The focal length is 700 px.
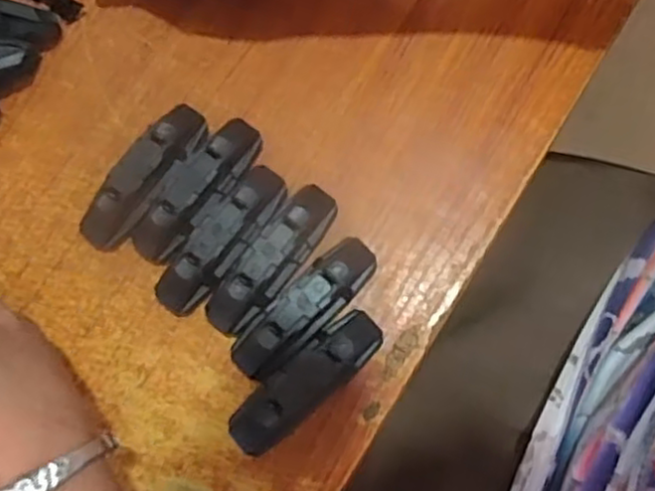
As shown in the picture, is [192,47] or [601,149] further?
[601,149]

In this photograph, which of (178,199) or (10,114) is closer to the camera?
(178,199)

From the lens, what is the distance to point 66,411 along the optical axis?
24.1 cm

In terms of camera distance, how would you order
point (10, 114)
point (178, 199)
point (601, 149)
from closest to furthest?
1. point (178, 199)
2. point (10, 114)
3. point (601, 149)

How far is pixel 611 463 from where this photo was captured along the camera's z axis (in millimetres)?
344

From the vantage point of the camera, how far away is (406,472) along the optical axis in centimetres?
40.4

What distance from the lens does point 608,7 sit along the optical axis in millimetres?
327

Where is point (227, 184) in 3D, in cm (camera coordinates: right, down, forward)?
(-4.5, -2.8, 31.6)

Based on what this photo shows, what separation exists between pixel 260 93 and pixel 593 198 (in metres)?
0.218

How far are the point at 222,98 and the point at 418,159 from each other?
0.319 ft

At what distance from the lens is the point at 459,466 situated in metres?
0.405

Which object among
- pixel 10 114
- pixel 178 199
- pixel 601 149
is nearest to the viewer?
pixel 178 199

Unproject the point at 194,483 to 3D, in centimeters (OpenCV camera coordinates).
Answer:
(-5.4, 9.7, 29.9)

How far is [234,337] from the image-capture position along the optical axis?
1.013 ft

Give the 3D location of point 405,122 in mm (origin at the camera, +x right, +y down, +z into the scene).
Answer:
(36, -57, 324)

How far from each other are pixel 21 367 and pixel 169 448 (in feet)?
0.277

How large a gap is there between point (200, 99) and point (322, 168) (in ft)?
0.222

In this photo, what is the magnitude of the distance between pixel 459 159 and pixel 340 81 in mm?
68

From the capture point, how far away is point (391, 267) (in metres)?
0.314

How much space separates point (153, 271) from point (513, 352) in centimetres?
22.1

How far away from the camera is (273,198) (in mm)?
314

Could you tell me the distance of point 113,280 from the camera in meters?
0.317
